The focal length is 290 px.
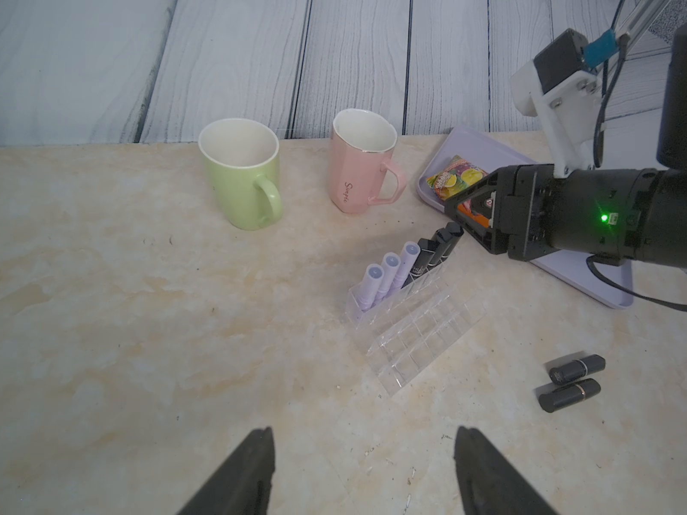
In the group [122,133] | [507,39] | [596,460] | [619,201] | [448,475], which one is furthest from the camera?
[507,39]

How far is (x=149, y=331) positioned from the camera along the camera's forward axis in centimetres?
29.0

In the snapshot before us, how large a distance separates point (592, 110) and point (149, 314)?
41.4cm

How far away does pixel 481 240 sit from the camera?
24.6cm

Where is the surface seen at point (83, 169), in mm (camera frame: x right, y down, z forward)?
(-328, -103, 388)

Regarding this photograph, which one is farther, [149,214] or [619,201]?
[149,214]

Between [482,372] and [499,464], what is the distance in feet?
0.96

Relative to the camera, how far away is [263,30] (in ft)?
1.33

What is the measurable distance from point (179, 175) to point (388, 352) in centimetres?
35.4

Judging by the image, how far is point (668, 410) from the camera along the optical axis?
0.34 meters

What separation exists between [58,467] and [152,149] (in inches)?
14.28

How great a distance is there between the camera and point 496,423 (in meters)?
0.29

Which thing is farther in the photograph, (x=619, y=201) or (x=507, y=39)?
(x=507, y=39)

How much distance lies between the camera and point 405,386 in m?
0.30

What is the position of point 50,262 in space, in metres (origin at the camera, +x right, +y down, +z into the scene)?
(-0.300, 0.006, 0.311)

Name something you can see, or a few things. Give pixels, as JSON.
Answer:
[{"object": "clear organizer", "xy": [416, 339]}]

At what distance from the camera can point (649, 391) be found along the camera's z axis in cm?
34.9

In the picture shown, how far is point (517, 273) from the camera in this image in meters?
0.42
